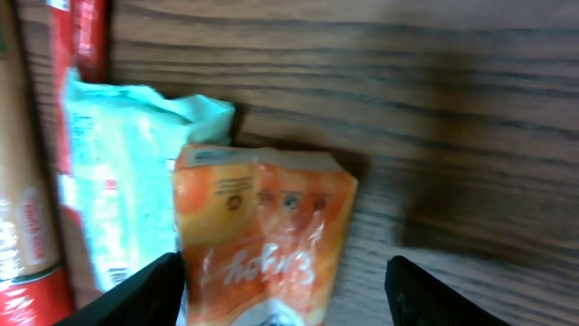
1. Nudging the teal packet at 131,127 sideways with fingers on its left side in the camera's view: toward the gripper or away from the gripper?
toward the gripper
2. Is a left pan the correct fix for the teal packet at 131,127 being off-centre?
yes
